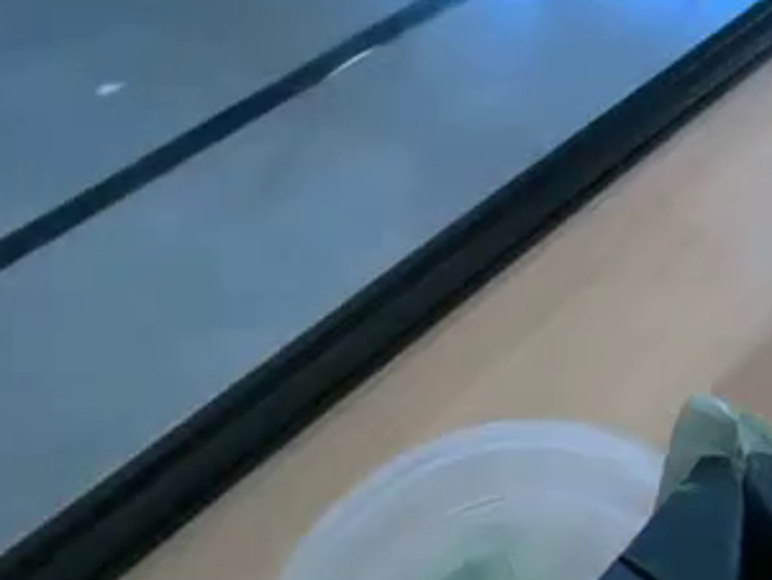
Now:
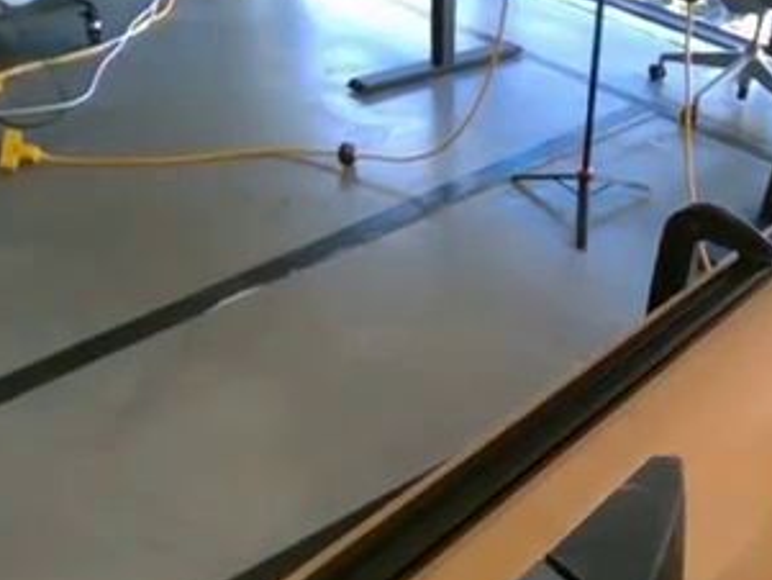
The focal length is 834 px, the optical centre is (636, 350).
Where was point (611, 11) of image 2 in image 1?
out of view
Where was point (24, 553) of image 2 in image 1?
[199, 309]
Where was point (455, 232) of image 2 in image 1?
out of view
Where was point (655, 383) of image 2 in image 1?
[766, 67]
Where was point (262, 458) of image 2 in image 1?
[395, 218]
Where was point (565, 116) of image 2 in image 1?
out of view
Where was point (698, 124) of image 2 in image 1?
out of view
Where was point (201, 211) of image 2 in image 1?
out of view
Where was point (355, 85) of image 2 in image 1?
out of view
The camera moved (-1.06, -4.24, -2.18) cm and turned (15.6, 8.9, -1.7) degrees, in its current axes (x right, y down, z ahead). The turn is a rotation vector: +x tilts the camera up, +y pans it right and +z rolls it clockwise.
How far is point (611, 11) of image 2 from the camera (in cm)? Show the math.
Same point in image 1: out of view, so can't triangulate
Estimated depth ≈ 364.0 cm
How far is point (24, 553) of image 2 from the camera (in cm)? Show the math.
Same point in image 1: (199, 309)
Lens distortion: too large to triangulate
Estimated depth ≈ 125.7 cm
